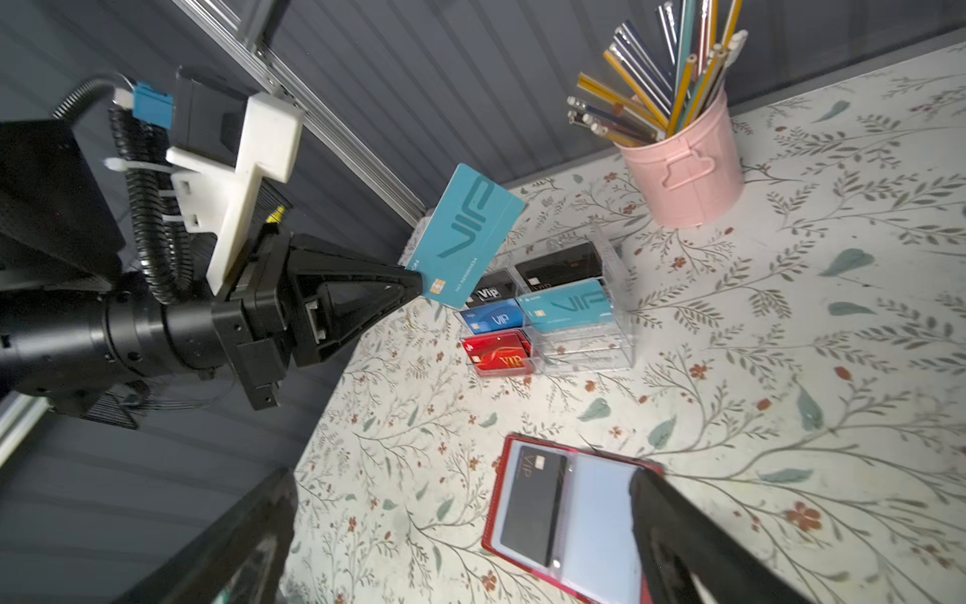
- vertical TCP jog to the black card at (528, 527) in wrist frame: 233 millimeters down.
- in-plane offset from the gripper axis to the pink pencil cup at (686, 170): 208 millimeters right and 42 millimeters up.
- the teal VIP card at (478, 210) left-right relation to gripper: Right.
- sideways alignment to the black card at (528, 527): 61 millimeters right.
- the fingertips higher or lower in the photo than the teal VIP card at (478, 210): Lower.
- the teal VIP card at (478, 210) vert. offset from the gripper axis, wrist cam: 35 millimeters up.
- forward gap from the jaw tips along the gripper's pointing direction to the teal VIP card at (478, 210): 152 millimeters.
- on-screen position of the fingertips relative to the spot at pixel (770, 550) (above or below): Above.
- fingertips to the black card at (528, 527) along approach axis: 127 millimeters.
